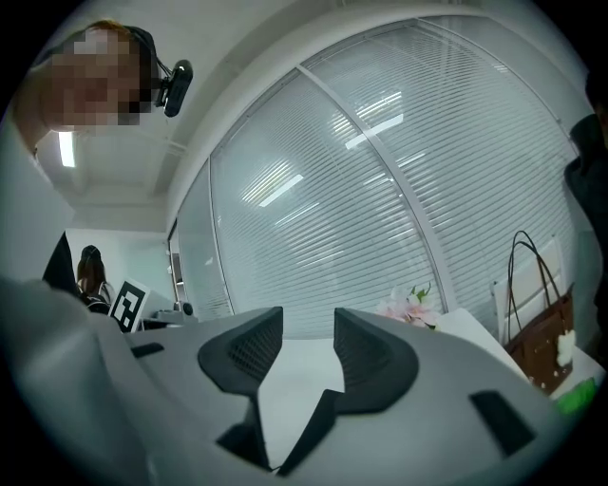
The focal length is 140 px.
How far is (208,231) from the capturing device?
970 millimetres

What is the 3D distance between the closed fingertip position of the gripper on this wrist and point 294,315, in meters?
0.558

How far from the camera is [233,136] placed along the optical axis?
3.031ft

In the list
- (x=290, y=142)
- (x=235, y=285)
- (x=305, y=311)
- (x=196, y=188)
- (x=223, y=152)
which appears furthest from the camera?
(x=196, y=188)

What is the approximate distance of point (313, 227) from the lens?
1.843ft

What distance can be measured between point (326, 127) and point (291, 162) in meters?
0.228

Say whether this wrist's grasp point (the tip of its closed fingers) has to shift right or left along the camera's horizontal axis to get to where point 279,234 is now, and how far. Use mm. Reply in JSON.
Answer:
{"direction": "left", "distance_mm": 119}

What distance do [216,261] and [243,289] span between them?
339mm

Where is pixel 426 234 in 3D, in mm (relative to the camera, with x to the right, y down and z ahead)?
(345, -14, 350)

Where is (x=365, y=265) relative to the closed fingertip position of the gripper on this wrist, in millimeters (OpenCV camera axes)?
(203, 34, 360)

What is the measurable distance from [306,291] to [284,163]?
597mm

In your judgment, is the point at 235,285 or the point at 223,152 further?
the point at 223,152

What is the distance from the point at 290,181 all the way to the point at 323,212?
22.5cm

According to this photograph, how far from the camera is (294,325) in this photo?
0.583m

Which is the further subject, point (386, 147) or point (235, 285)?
point (235, 285)

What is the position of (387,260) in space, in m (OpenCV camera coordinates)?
(0.259, 0.068, 0.433)

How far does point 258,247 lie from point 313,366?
577 mm

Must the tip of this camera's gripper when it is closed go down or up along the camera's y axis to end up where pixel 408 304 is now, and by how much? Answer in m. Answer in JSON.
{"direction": "down", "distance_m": 0.056}

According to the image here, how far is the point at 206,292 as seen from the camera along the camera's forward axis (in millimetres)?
977

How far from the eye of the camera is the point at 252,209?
28.84 inches

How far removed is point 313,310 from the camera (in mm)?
546

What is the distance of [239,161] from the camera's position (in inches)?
32.67

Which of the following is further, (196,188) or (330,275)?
(196,188)

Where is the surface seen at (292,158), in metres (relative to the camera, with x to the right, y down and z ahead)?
(-0.074, -0.382, 0.625)

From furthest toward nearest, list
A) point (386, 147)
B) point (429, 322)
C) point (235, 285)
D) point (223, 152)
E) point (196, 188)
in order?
point (196, 188), point (223, 152), point (235, 285), point (386, 147), point (429, 322)

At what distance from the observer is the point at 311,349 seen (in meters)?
0.489

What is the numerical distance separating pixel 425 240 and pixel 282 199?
0.573 m
